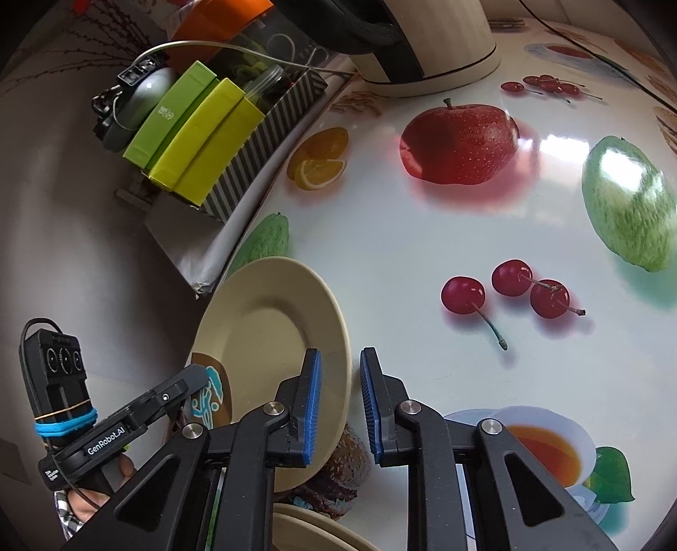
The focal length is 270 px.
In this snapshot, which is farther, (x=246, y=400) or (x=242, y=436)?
(x=246, y=400)

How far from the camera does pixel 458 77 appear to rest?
15.1cm

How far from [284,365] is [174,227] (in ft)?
1.33

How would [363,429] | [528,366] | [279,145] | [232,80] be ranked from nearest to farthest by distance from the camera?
[528,366] → [363,429] → [279,145] → [232,80]

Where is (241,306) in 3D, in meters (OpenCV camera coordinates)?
(-0.070, 0.022, 0.180)

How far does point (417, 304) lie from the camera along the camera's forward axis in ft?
0.40

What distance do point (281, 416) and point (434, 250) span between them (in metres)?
0.10

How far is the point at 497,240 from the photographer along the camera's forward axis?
110 millimetres

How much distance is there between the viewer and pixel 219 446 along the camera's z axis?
0.198 ft

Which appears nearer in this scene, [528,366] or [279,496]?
[528,366]

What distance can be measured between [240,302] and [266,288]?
0.03 meters

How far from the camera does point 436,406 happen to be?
10.0 cm

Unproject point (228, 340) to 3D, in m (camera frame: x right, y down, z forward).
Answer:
(-0.081, 0.047, 0.180)

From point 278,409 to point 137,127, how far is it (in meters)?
0.39

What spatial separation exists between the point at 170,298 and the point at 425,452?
40.75 inches

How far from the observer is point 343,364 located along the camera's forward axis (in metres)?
0.11

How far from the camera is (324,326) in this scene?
0.13 metres

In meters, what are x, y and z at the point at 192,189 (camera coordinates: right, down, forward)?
(-0.172, -0.103, 0.269)

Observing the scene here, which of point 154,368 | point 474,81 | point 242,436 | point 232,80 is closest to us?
point 242,436

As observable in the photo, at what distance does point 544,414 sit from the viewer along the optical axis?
0.07 meters

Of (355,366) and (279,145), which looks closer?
(355,366)

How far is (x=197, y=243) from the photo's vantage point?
11.94 inches

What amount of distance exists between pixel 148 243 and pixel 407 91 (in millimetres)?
913
